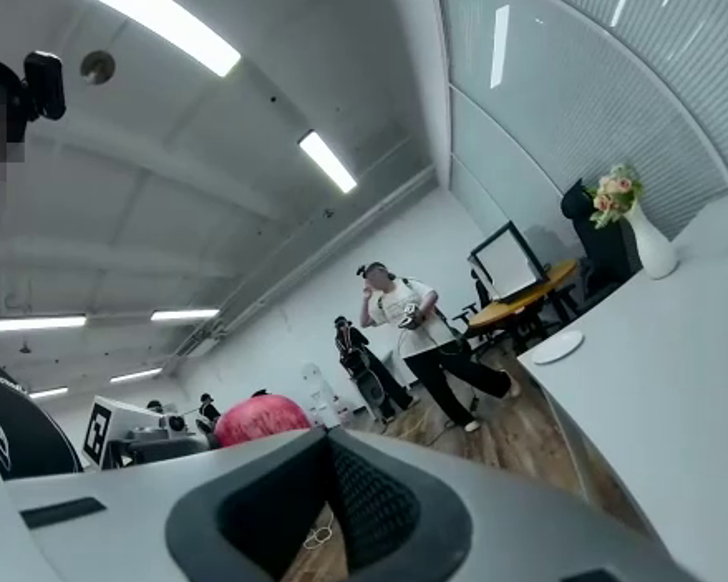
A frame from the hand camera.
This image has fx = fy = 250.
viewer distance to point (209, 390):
5499mm
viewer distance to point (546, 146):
1349mm
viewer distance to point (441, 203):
4124mm
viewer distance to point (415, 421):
2719mm
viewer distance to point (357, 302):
4487mm
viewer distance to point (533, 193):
1854mm
